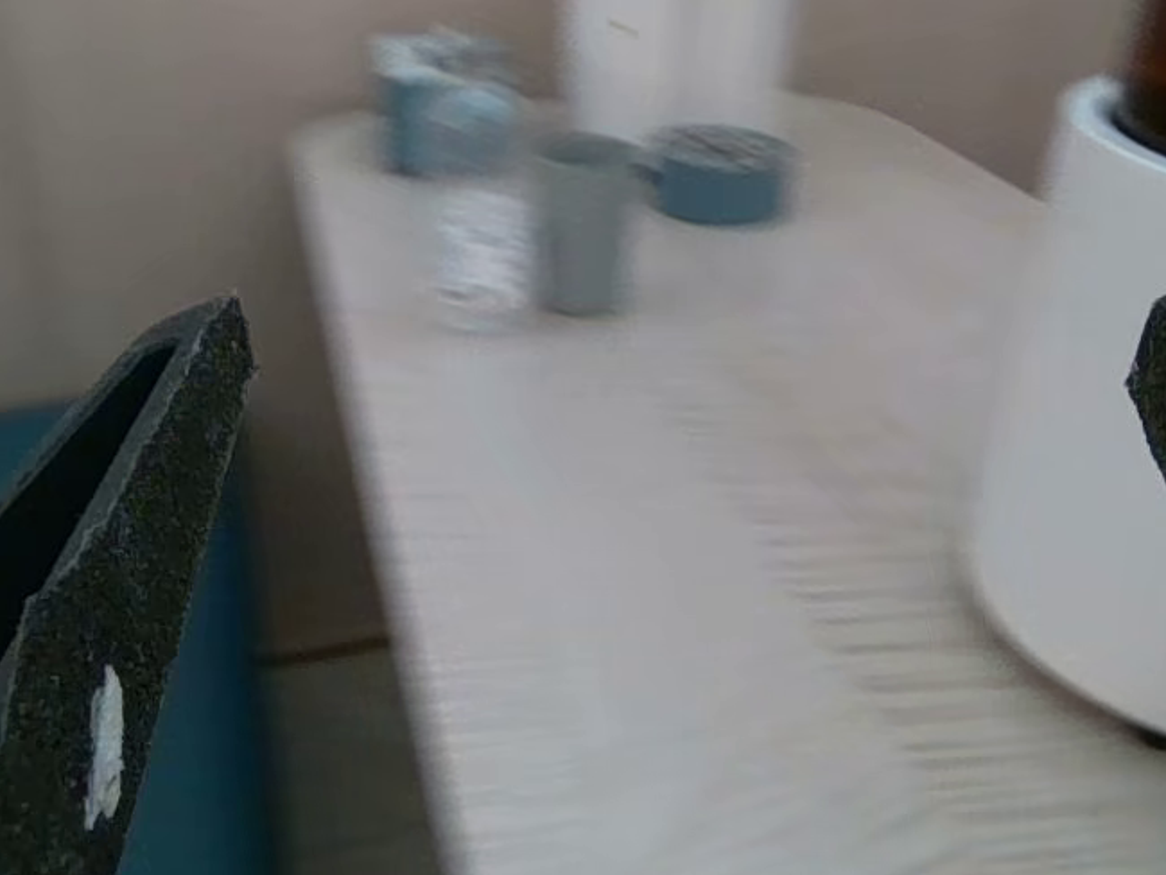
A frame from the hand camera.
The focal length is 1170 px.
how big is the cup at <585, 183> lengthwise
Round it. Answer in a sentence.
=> The actual length of the cup at <585, 183> is close to 0.13 meters.
